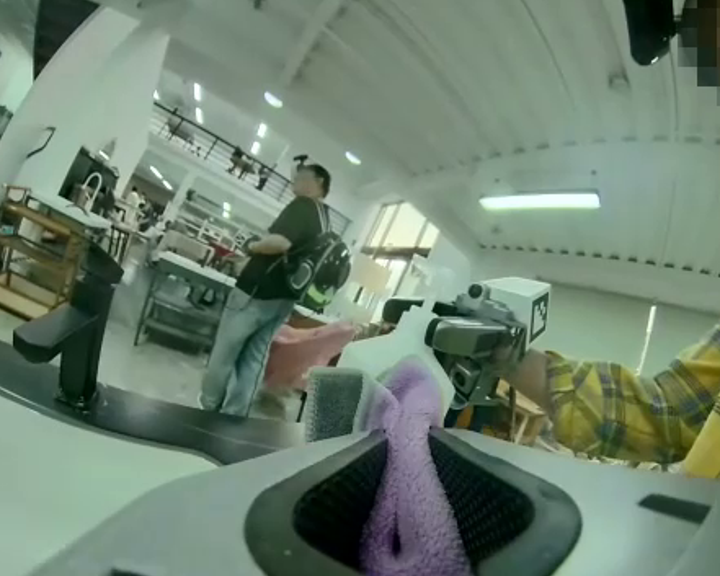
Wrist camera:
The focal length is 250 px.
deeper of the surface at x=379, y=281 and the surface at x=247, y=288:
the surface at x=379, y=281
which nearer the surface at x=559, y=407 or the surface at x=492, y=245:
the surface at x=559, y=407
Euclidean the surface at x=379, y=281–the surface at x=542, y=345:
3.65 meters
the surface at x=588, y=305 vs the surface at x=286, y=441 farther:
the surface at x=588, y=305
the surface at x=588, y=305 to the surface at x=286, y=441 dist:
4.17 meters
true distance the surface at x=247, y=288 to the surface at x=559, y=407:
1.39 meters
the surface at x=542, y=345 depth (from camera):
3.10 meters
